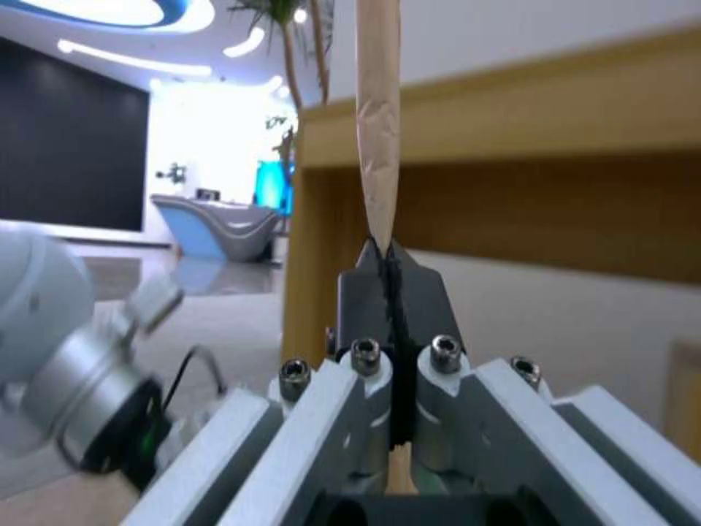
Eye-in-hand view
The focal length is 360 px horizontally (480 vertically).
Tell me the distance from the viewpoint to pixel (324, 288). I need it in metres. 0.873 metres.
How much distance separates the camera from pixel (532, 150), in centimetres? 50.0 centimetres.
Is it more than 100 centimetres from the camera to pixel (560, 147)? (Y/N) N.
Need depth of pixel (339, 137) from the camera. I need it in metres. 0.708 metres.
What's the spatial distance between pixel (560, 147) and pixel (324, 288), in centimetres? 55.1 centimetres.
